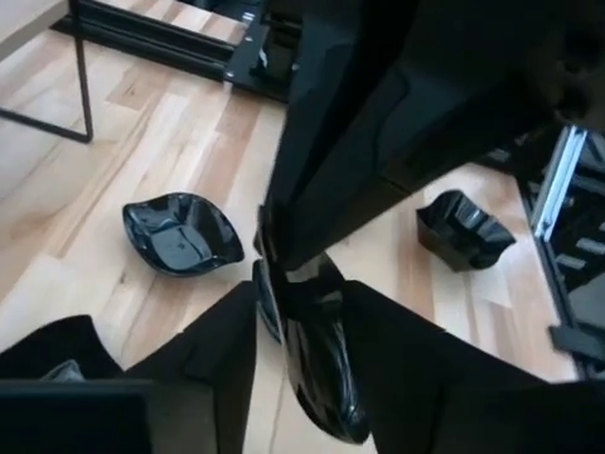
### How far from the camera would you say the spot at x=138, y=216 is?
Around 13.3 in.

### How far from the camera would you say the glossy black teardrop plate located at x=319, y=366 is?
Around 4.3 in.

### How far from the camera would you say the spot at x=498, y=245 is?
Around 17.2 in.

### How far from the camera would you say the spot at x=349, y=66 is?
Around 3.2 in.

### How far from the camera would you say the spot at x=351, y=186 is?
Around 3.4 in.

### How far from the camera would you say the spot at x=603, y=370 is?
Around 16.4 in.

